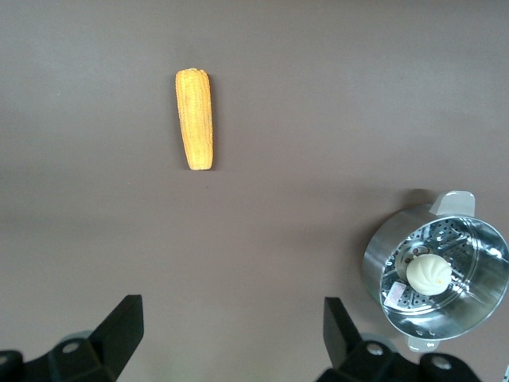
What's the actual width across the corn seen at (192, 81) in centimetres? Round it.
approx. 5 centimeters
how long is the thing, the corn seen at (192, 81)
In centimetres, please. Round it.
approx. 15 centimeters
